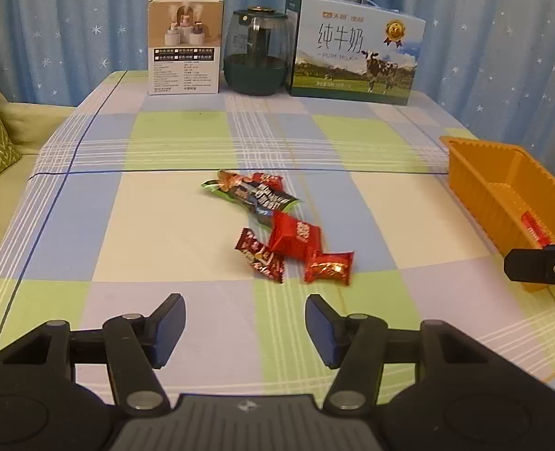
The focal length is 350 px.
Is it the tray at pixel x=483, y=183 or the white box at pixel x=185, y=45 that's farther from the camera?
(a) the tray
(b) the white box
(b)
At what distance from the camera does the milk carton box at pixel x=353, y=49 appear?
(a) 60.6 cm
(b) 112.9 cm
(a)
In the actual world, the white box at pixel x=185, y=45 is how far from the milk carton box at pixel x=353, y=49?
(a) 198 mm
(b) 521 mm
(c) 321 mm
(c)
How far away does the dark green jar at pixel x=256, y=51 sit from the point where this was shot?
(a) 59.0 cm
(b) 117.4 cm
(a)
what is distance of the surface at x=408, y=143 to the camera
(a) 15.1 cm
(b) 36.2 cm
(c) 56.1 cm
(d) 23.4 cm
(c)
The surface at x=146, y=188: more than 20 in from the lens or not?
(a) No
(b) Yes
(a)
